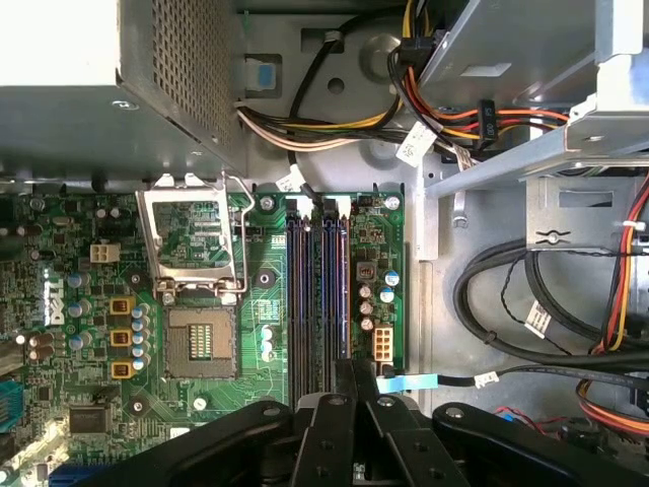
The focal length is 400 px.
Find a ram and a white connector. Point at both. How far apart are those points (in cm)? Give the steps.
Ram: pixel (342, 294), depth ~ 22.1 cm
White connector: pixel (382, 342), depth ~ 22.3 cm
Difference in the image plane ~ 3.5 cm
Depth difference = 22.3 - 22.1 = 0.2 cm
Total distance = sqrt(difference in the image plane**2 + depth difference**2) = sqrt(3.5**2 + 0.2**2) = 3.5 cm
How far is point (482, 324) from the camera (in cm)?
25.0
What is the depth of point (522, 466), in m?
0.090
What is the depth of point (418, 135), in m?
0.204
